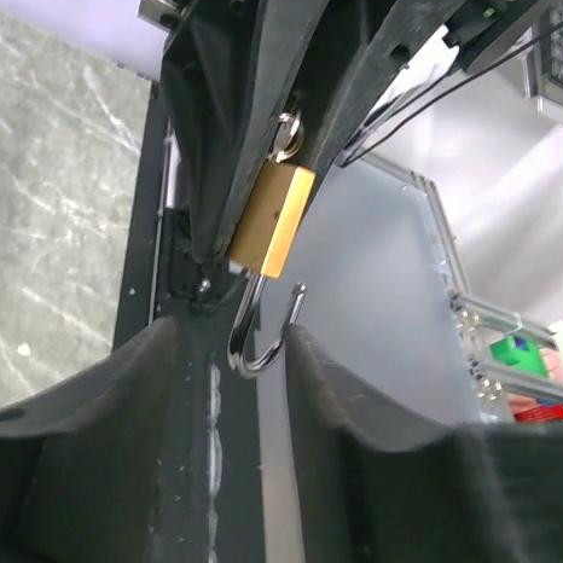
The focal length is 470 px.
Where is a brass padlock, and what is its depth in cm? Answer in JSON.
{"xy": [267, 227], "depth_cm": 12.9}
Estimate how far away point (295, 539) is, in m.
0.433
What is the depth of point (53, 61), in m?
0.577
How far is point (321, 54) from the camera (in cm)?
14.6
